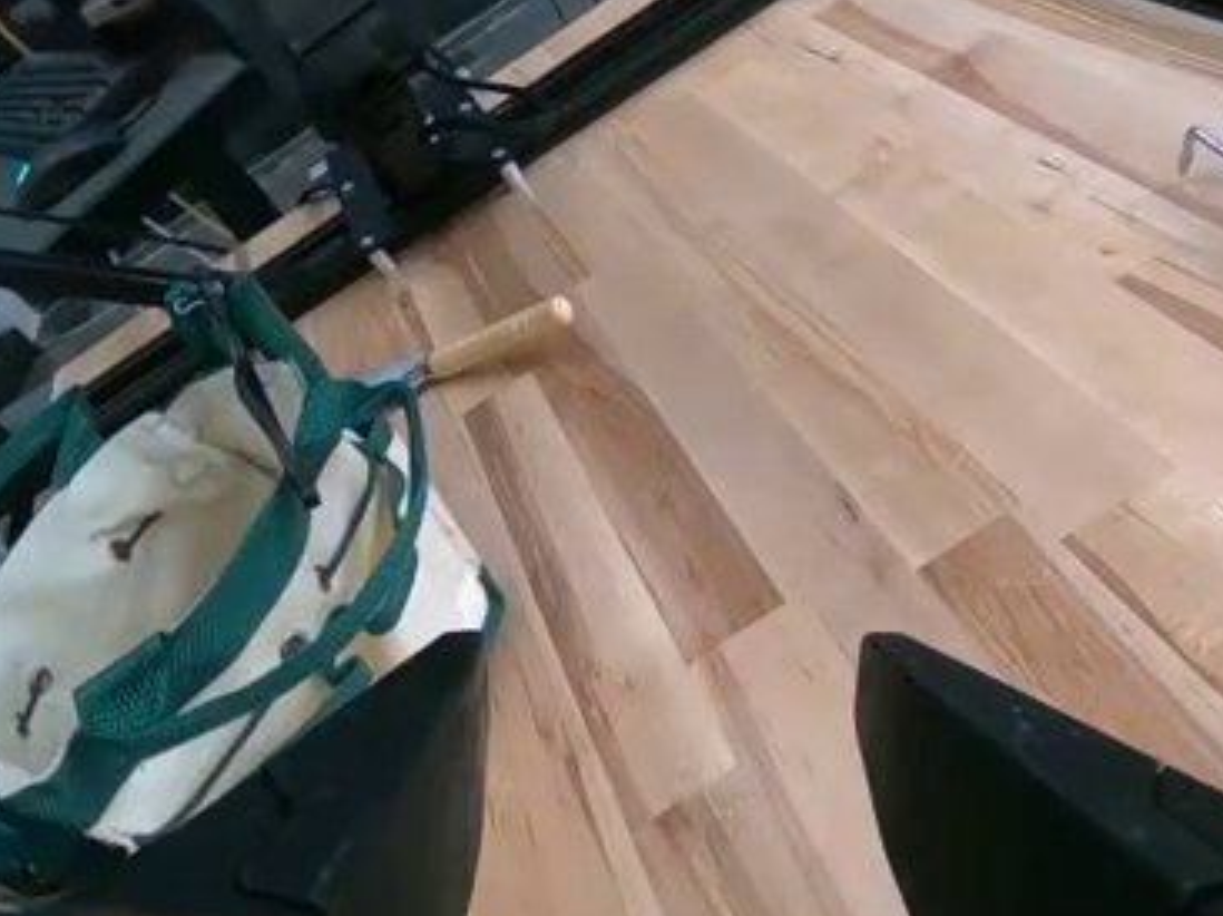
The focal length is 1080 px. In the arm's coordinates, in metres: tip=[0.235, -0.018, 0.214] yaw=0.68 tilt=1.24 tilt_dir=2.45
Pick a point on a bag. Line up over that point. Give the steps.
Bag: at (238, 569)
Spot straight below the gripper: below the picture
Offset right in the picture ~ -0.173 m
Offset up in the picture ~ 0.150 m
Picture right, in the arm's axes = (cos(yaw), sin(yaw)) = (cos(0.68), sin(0.68)) = (0.778, 0.629)
Picture up, in the arm's axes = (-sin(yaw), cos(yaw)) = (-0.629, 0.778)
Move = offset right * picture right + offset up * picture up = -0.173 * (0.778, 0.629) + 0.150 * (-0.629, 0.778) = (-0.229, 0.008) m
Goal = tip + move = (0.235, -0.018) + (-0.229, 0.008) = (0.006, -0.010) m
Distance to move = sqrt((-0.229)**2 + 0.008**2) = 0.229 m
Lined up before moving (within 0.02 m)? 0.229 >= 0.02, so no
